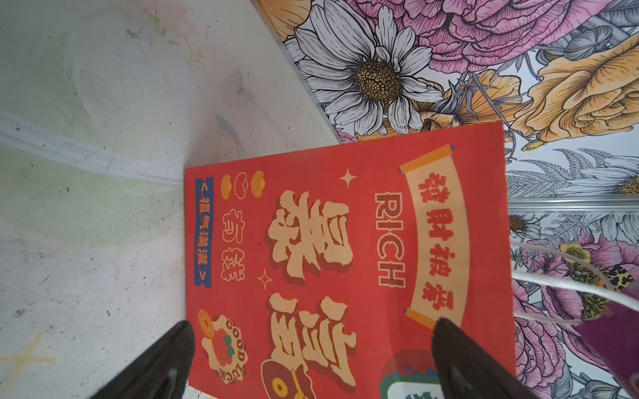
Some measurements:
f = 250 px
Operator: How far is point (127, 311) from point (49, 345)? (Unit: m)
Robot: 0.048m
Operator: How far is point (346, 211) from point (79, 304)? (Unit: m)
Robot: 0.211m
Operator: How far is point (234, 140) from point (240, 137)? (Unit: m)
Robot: 0.011m
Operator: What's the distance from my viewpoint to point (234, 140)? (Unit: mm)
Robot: 322mm
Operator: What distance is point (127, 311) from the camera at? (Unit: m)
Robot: 0.211m
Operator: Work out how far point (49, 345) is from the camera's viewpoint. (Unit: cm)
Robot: 16.9cm
